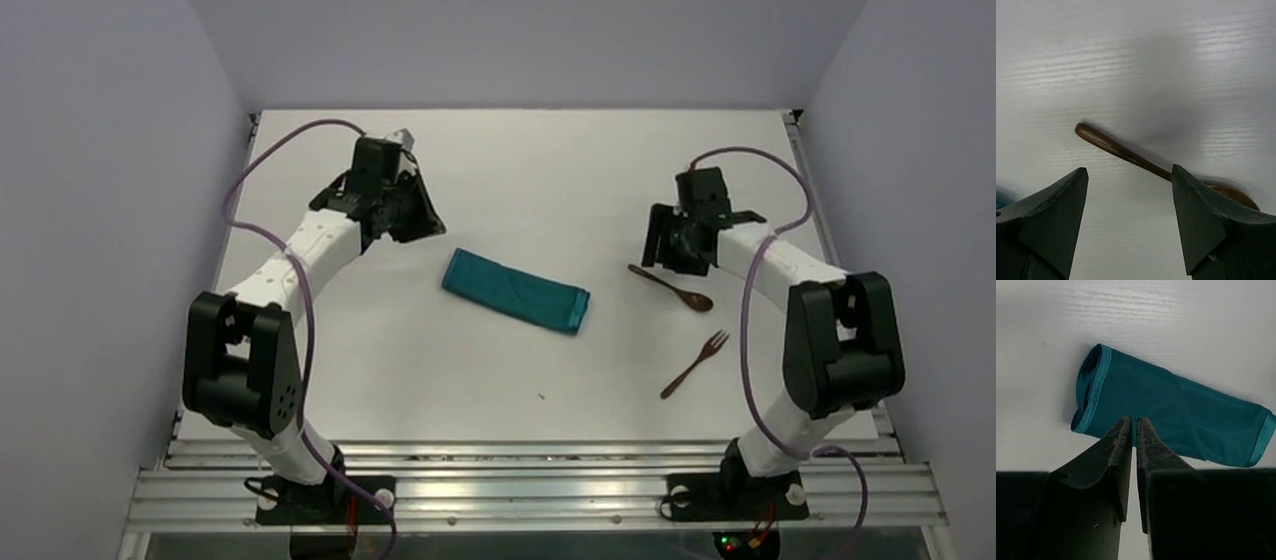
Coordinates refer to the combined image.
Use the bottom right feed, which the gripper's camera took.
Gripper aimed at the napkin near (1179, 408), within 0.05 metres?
No.
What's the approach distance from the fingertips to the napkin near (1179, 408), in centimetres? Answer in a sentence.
In the gripper's forward direction, the gap from the tips to the napkin near (1179, 408) measures 8.7 centimetres.
